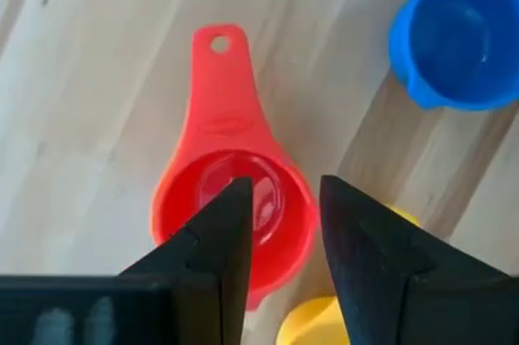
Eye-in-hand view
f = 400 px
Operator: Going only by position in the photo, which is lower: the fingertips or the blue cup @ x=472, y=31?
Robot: the fingertips
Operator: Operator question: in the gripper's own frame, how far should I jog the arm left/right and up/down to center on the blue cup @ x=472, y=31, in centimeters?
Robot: right: 12.4 cm, then up: 2.6 cm
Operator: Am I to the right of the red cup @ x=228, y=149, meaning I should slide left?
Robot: yep
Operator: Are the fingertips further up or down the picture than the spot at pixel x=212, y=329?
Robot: up
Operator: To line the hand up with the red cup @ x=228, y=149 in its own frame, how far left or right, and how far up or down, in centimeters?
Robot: left: 2.3 cm, then down: 2.4 cm
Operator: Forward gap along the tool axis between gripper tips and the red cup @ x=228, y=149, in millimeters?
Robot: 88 mm
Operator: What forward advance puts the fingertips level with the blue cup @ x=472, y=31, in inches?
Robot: 6.1 in
